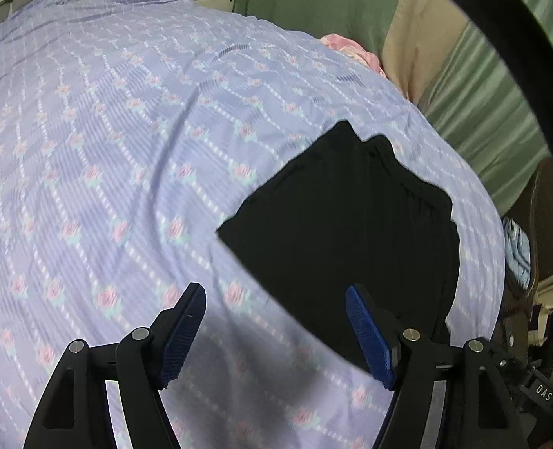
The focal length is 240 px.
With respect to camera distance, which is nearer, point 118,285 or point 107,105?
point 118,285

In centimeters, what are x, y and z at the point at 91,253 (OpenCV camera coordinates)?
(-17.8, 2.8, 18.2)

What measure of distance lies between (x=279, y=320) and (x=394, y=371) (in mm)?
157

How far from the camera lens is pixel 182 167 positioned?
25.0 centimetres

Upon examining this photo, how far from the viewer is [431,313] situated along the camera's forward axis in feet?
0.758

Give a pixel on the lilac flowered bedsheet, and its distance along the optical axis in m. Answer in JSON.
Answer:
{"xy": [122, 154], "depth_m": 0.235}

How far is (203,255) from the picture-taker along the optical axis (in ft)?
0.706

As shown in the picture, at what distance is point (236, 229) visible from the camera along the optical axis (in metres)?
0.224

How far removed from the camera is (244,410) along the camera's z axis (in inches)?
6.38

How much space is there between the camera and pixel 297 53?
1.502 ft

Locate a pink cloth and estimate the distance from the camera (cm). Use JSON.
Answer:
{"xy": [353, 51], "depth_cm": 80.6}

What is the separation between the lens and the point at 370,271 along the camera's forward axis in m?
0.251

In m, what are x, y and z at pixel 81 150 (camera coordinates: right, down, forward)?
(-0.249, -0.094, 0.222)

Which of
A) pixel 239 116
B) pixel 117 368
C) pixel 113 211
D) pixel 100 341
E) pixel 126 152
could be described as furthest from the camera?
pixel 239 116

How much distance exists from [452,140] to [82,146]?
1.388 m

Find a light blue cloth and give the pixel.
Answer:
[518,248]

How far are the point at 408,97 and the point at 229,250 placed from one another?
4.246 feet

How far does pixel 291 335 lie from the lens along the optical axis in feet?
0.673

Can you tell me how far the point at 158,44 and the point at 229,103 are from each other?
281mm

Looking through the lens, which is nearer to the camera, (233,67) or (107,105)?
(107,105)

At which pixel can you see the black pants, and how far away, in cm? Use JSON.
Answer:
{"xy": [353, 229], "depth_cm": 27.0}
